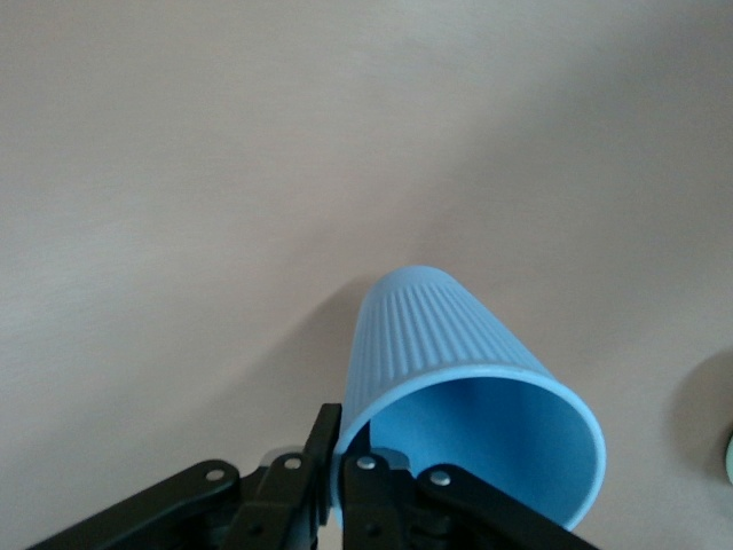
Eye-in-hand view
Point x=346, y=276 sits 10.8 inches from the camera.
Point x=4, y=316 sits 9.7 inches from the camera.
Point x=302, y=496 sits 3.9 inches from the camera.
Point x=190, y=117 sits 9.4 inches from the camera.
